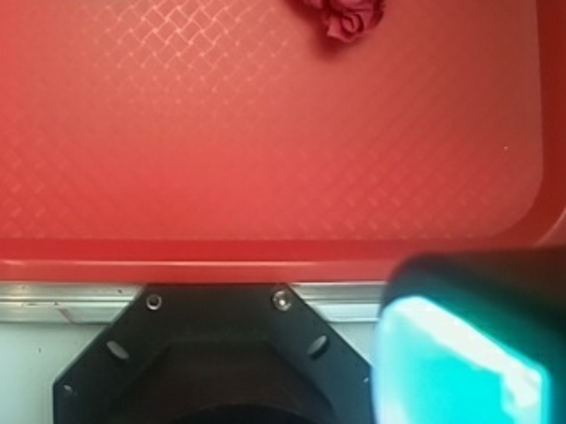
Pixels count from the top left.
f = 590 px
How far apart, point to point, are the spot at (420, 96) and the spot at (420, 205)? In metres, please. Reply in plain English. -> Just about 0.056 m.
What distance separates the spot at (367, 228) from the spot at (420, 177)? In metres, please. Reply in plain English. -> They're about 0.038 m apart.
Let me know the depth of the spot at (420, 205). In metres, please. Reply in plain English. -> That's 0.317 m.
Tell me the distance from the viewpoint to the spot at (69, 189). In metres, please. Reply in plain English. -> Approximately 0.280 m.
